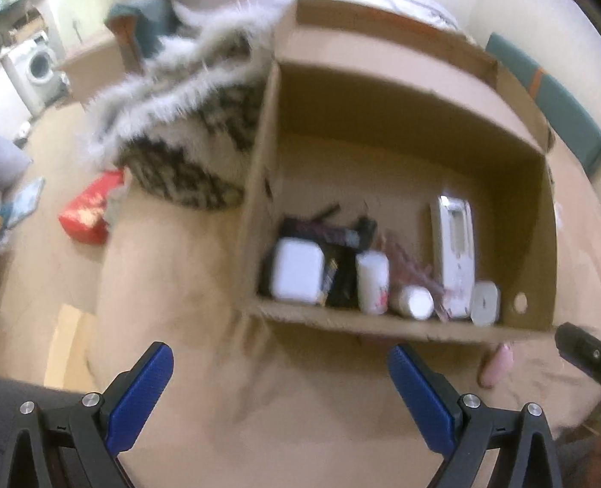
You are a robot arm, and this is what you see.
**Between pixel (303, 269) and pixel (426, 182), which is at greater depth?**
pixel (426, 182)

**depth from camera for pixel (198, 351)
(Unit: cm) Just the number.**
19.9

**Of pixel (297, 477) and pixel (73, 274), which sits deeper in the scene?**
pixel (73, 274)

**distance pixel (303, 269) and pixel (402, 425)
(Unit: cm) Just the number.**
17.1

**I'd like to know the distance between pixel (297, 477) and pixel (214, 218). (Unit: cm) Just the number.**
26.0

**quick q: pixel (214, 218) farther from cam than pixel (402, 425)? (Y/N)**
Y.

